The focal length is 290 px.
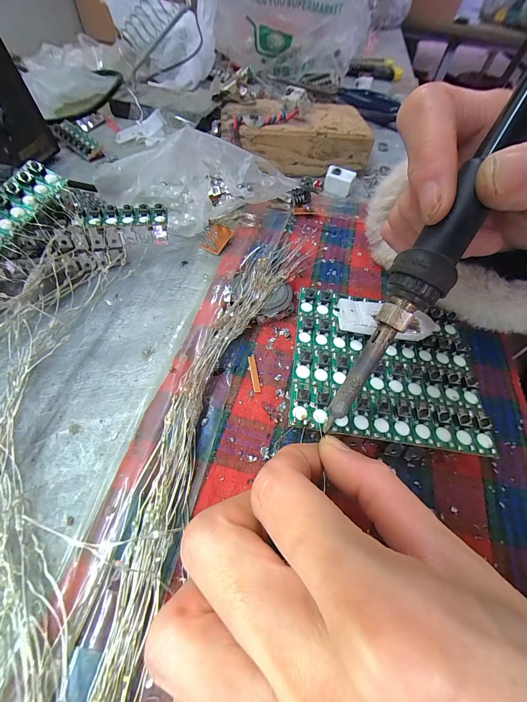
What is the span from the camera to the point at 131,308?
183mm

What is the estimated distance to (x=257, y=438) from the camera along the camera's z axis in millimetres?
140

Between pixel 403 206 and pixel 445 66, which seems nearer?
pixel 403 206

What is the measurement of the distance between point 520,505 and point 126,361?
0.205m

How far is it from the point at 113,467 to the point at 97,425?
0.023 meters

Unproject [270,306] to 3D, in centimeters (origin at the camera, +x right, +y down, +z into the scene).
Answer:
(0.4, -2.7, 17.3)

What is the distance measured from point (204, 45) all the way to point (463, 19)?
50.50 inches

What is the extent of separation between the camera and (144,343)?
16.9 centimetres

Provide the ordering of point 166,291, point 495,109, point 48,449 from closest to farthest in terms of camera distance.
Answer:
1. point 495,109
2. point 48,449
3. point 166,291

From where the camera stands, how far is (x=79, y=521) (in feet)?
0.387

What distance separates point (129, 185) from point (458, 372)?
10.91 inches

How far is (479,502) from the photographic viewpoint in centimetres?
13.0

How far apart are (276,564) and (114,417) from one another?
10.6 cm

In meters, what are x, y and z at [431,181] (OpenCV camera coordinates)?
(0.060, -0.061, 0.103)

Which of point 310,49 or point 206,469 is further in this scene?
point 310,49

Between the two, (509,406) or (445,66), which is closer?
(509,406)

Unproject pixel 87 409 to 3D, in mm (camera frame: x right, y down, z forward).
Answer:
(-88, 29, 144)

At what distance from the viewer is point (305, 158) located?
28.3 cm

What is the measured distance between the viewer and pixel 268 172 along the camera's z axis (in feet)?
0.735

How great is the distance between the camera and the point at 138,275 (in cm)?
19.8

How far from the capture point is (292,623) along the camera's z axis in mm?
62

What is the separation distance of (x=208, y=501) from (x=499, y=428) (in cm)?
15.3

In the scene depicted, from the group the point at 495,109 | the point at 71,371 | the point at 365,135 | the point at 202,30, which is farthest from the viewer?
the point at 202,30
